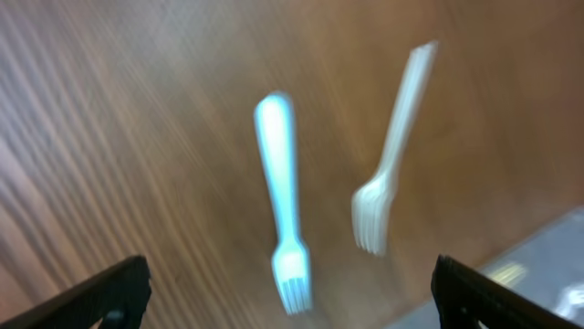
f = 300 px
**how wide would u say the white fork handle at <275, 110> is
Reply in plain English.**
The real width of the white fork handle at <275, 110> is roughly 0.023 metres.

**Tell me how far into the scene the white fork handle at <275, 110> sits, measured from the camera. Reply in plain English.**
From the viewpoint of this photo, the white fork handle at <275, 110> is 0.209 metres away.

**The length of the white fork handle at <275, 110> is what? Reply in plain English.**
A ruler laid along the white fork handle at <275, 110> would read about 0.106 metres.

